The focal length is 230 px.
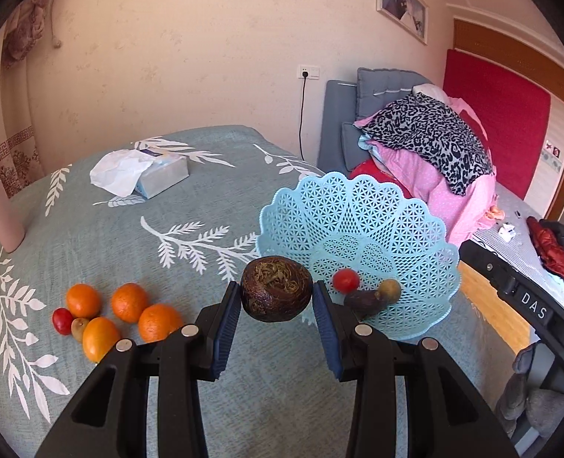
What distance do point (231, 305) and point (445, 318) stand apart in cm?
22.9

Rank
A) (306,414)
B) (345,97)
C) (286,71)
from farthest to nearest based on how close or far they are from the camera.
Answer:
1. (345,97)
2. (286,71)
3. (306,414)

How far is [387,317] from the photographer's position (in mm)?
188

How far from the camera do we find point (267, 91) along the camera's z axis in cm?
112.8

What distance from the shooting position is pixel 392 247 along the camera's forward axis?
26.3cm

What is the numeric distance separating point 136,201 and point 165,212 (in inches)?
2.75

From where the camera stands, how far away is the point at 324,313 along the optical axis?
0.303ft

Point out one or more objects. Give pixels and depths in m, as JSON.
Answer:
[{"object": "small red tomato", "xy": [346, 280], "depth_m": 0.208}, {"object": "round dark brown rough-skinned fruit", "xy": [276, 289], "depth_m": 0.111}, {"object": "pale blue perforated plastic basket", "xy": [357, 221], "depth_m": 0.289}]

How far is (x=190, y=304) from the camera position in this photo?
199 mm

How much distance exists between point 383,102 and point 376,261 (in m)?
1.535

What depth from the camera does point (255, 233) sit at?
0.934ft

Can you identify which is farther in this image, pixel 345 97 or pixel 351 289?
pixel 345 97

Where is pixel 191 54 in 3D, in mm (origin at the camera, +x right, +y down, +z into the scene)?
(-416, -819, 772)

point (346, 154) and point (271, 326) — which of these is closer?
point (271, 326)

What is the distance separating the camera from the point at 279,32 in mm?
922

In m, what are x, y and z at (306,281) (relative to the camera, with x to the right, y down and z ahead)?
(0.013, 0.028, 0.120)

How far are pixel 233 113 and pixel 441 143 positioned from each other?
1128mm

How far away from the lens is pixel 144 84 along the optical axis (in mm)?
733
